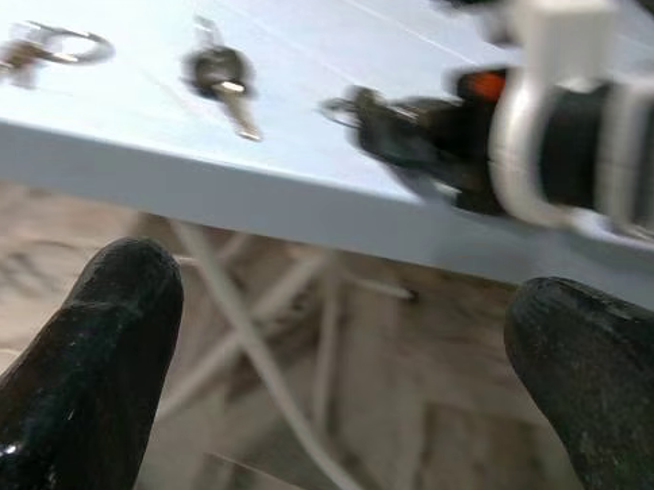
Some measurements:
Guess how far the spot at (506,124) is from the lens.
Answer:
The camera is 20.3 centimeters from the spot at (506,124).
dist the spot at (324,128) to the spot at (397,479)?
Answer:
About 74.9 centimeters apart.
Say whether the spot at (361,385) is located less than 45 centimeters from the camera that shot this.
Answer:
No.
Please report the distance between the lens and the spot at (254,185).
Answer:
Depth: 26.7 centimeters.
Give me the range from the camera to the spot at (539,317).
Answer:
Around 9.3 centimeters.
